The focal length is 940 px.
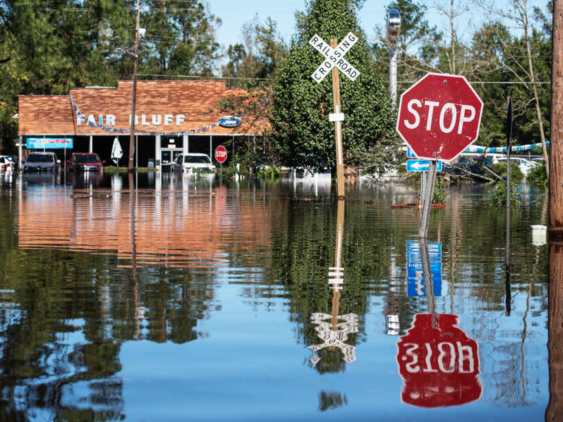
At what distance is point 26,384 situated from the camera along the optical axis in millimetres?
5944

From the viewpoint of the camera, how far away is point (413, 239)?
15724mm

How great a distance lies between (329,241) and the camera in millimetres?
15396

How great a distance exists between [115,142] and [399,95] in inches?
1218

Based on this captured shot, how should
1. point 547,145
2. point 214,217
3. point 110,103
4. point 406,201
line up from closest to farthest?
point 214,217
point 406,201
point 547,145
point 110,103

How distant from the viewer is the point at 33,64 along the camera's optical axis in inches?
1610

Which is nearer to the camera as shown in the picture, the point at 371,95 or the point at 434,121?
the point at 434,121

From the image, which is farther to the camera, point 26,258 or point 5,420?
point 26,258

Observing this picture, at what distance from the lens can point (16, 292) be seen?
32.0 ft

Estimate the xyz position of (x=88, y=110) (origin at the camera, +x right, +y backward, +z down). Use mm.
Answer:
(-16158, -79031, -8437)

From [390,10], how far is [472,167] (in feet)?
58.5

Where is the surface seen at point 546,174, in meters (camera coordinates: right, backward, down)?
(13.60, -48.52, -1.86)

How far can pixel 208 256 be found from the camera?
13158 mm

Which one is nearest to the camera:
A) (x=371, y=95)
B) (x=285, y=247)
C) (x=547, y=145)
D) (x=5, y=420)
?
(x=5, y=420)

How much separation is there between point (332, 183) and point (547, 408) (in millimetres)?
41987

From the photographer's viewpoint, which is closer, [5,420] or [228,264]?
[5,420]

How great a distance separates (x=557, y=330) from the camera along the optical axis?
25.7 ft

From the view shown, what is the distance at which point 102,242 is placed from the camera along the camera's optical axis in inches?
587

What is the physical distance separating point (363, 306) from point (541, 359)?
8.21 feet

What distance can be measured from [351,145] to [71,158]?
28.6 metres

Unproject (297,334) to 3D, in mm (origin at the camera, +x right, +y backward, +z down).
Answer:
(133, -7642, 996)

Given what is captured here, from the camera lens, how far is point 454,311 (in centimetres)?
870

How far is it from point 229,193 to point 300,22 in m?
19.2
